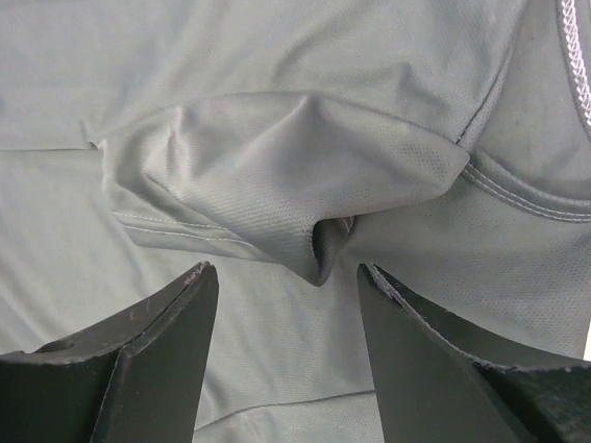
Find the distance between the point at <358, 180> and the camera. [centimeters] Return JSON.
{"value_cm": 15.3}
What's the range from the camera to the point at <168, 365>? [centimeters] Return JSON.
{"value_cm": 9.1}
Depth check: which is nearer the camera, the point at <223, 344> or the point at <495, 71>? Return JSON.
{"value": "point at <495, 71>"}
Checking: how far is the point at <261, 58> from my camera right now? [centimeters] Return JSON.
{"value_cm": 19.1}
Give the depth of the point at <376, 382> relative to the camera. [centimeters] Return JSON.
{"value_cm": 12.2}
